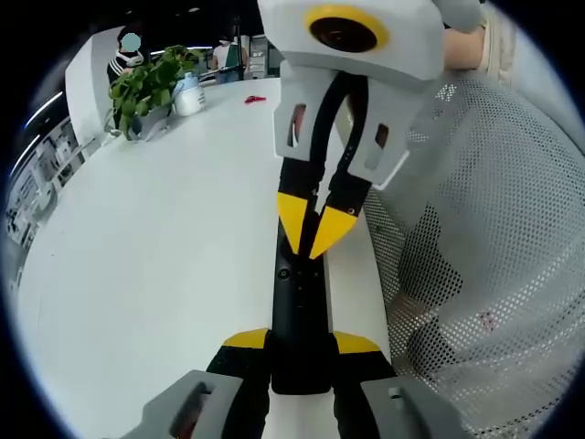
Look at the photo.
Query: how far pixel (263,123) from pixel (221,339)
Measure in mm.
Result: 402
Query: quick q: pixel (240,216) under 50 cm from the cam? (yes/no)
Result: Yes
